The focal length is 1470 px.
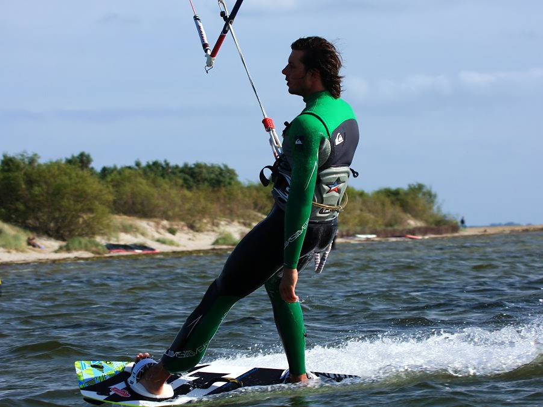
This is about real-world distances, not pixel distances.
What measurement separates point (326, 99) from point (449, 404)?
188cm

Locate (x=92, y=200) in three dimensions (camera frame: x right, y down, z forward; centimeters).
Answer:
(-814, -12, 6687)

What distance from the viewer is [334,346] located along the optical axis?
12258 millimetres

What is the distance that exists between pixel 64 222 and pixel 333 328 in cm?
5069

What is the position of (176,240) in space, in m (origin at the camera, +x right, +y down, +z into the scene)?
(-4.83, 1.89, 74.87)

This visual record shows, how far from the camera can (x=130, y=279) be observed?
101 ft

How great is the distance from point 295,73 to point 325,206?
0.78m

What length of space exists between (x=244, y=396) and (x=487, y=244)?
188 ft

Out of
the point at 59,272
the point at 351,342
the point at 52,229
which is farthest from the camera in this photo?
the point at 52,229

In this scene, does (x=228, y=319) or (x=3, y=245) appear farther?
(x=3, y=245)

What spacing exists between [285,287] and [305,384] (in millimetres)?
1410

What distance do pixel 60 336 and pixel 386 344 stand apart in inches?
150

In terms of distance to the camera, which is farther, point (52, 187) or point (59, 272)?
point (52, 187)

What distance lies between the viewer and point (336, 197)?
8578mm

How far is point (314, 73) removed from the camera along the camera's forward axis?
8.48 meters

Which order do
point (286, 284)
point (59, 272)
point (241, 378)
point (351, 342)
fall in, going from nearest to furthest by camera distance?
point (286, 284) < point (241, 378) < point (351, 342) < point (59, 272)

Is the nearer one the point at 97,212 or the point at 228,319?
the point at 228,319

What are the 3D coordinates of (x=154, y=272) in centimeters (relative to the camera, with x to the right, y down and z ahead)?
(-280, 165, 3509)

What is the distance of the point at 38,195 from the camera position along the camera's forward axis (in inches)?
2559

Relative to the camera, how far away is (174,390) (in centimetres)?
934

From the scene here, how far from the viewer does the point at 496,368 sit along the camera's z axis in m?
10.1

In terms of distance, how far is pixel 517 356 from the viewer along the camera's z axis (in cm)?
1062

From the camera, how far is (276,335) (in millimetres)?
14070
